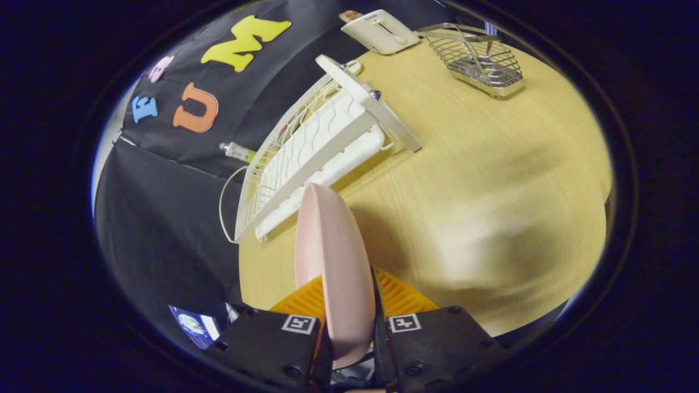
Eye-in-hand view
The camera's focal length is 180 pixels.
Under 70 mm from the camera, the point at x=480, y=101? Return a boolean. -> false
What distance is the point at x=270, y=94 from the camera at (millimetres)? -> 575
How far is the point at x=395, y=112 from me, looking through this camera (millimetres)? -> 223
For this image, is the point at x=443, y=301 less than 56 mm away from the camera? Return a boolean. -> false
how far is the point at x=272, y=260 from the point at x=443, y=301 in real life
In millimetres, please. -> 359
Need the closer of the point at x=272, y=260 and the point at x=311, y=305 to the camera. -> point at x=311, y=305
